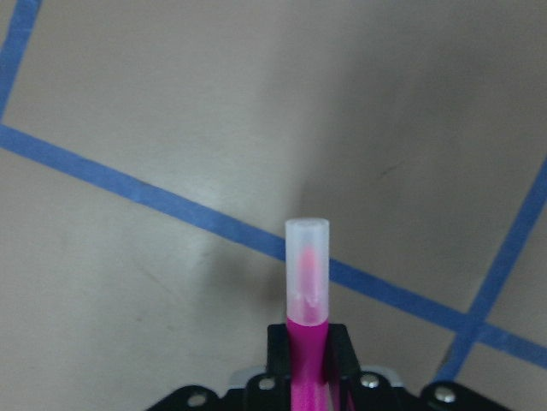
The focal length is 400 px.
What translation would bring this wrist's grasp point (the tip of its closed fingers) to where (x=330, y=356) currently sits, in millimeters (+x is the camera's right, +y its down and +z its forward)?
(6, -8, -28)

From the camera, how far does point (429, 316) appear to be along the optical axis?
0.19 meters

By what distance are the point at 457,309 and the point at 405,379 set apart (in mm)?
43

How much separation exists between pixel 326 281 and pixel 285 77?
9.0cm

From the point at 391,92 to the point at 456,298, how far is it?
4.03 inches

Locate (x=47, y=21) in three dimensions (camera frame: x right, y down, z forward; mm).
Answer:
(-98, -79, 169)

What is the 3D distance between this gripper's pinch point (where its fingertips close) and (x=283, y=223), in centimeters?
5.6

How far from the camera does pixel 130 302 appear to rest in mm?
187

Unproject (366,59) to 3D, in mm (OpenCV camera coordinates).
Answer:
(40, -65, 174)

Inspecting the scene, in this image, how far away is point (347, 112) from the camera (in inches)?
6.96

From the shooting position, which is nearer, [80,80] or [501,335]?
[80,80]

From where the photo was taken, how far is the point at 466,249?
0.613 feet

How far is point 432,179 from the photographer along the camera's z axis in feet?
0.60

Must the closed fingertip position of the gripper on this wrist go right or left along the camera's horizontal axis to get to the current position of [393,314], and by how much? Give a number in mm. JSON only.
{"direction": "right", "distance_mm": 44}

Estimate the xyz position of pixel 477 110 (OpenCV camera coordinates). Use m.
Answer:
(0.090, -0.044, 0.178)

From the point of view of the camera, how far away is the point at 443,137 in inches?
7.06

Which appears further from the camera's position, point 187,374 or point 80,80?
point 187,374

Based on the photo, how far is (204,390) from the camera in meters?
0.11

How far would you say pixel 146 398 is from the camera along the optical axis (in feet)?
0.64

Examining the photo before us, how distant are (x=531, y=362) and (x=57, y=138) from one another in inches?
9.83

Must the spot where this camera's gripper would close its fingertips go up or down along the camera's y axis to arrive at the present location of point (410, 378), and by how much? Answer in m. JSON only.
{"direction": "down", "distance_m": 0.027}

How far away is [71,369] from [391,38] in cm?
21.4

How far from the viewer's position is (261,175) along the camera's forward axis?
180mm

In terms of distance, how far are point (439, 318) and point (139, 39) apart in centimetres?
18.8
